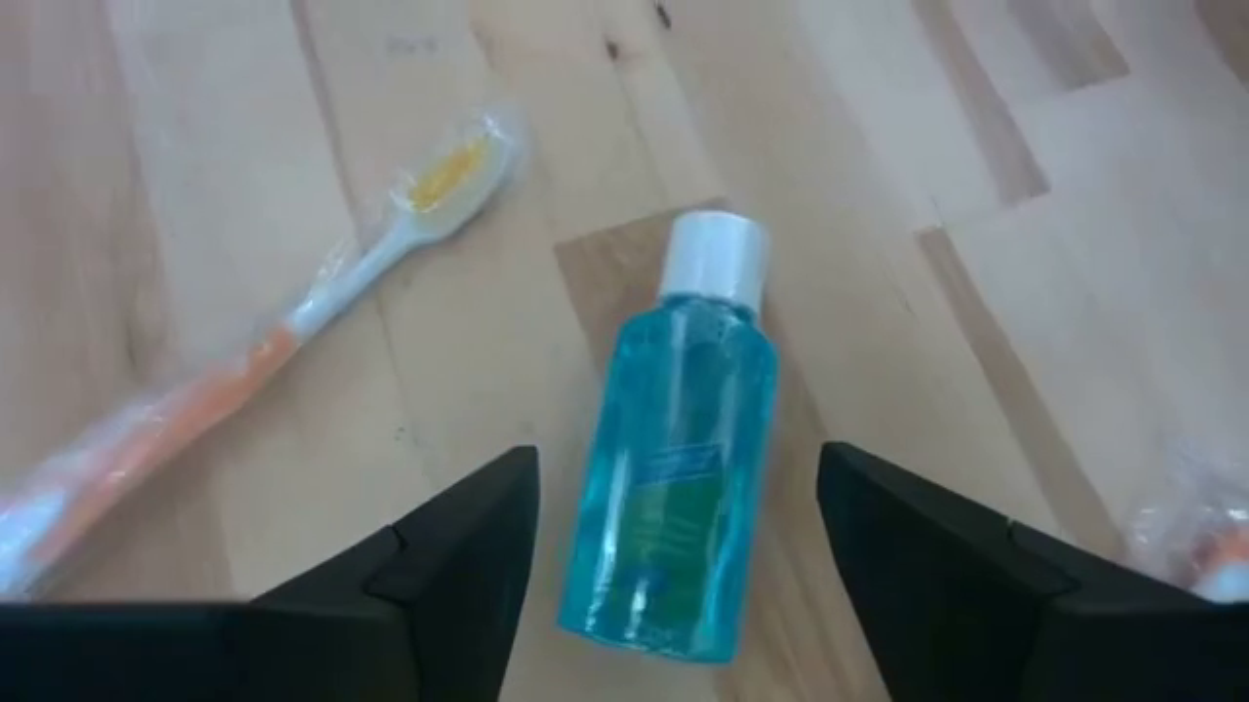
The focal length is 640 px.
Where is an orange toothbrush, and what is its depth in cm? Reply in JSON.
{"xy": [293, 342], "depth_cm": 13.8}
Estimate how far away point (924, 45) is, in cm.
18.1
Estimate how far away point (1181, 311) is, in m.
0.166
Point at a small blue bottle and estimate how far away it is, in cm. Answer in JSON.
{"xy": [672, 486], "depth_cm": 11.8}
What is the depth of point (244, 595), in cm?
13.0
